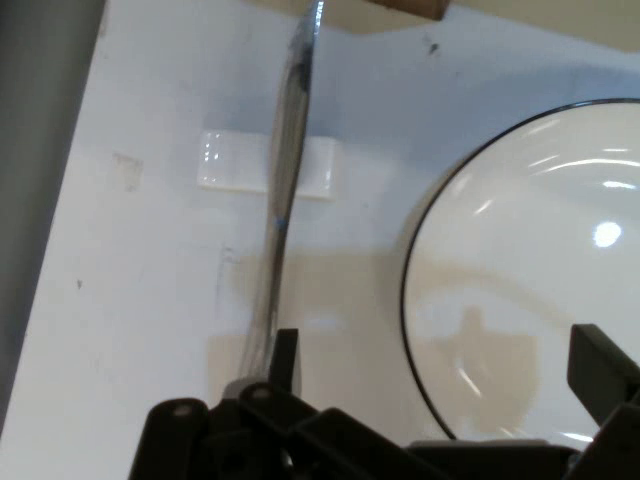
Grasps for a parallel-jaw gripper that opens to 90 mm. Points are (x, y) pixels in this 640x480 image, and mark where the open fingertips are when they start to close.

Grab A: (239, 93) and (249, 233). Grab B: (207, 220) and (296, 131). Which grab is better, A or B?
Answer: A

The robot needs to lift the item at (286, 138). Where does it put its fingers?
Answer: [[202, 129], [340, 209]]

